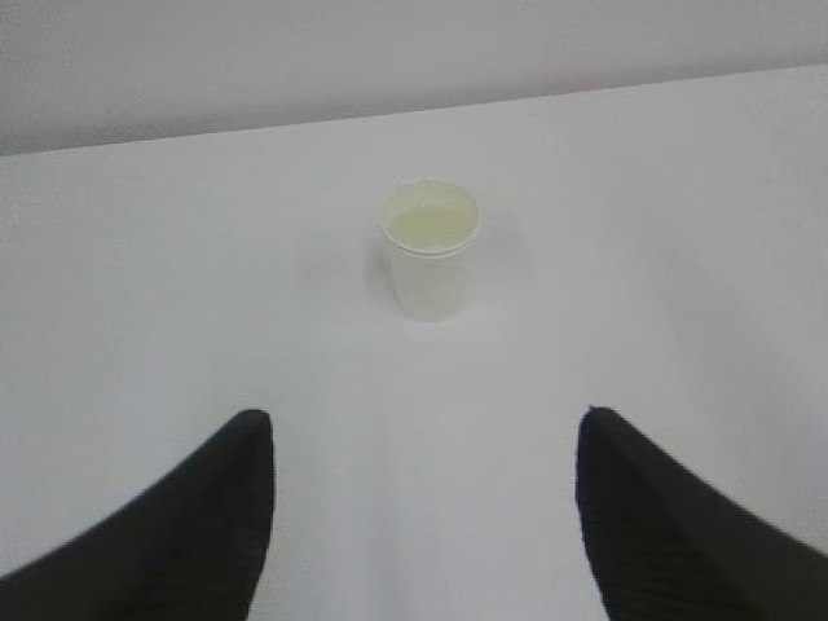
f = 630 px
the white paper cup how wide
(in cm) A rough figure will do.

Just about 5 cm.

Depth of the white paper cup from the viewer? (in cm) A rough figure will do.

The depth is 42 cm.

